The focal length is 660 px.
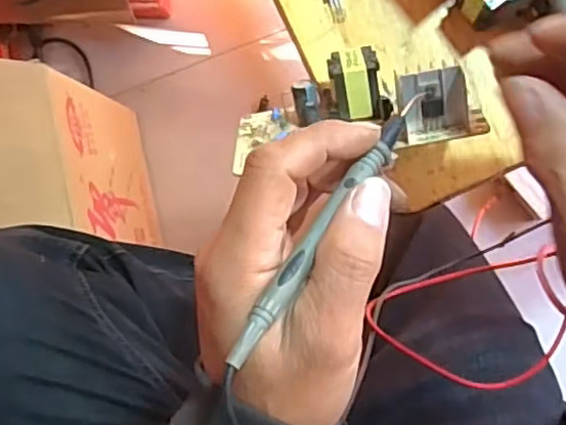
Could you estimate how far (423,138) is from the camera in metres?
0.311

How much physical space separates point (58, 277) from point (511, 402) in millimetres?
375

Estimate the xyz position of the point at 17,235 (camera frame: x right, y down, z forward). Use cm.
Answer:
(-20.0, 1.8, 51.9)

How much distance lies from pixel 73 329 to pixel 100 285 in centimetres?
5.2

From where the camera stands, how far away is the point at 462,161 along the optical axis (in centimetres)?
36.3

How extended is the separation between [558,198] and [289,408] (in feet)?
0.430

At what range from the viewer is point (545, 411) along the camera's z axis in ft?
1.817

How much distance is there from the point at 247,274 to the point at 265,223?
0.067ft

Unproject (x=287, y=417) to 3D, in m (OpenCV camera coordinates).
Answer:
(0.002, 0.081, 0.260)

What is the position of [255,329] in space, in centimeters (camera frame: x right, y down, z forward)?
(-1.0, 4.3, 24.3)

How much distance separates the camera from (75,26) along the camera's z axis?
961 millimetres

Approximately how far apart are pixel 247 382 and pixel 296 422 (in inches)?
1.02

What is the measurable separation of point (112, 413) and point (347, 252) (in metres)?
0.311

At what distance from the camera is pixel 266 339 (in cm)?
25.1

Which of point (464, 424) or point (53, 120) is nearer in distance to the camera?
point (464, 424)

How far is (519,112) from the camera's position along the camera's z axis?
247 mm

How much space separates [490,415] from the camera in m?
0.535

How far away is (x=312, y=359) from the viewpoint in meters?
0.247

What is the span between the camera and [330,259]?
0.245m
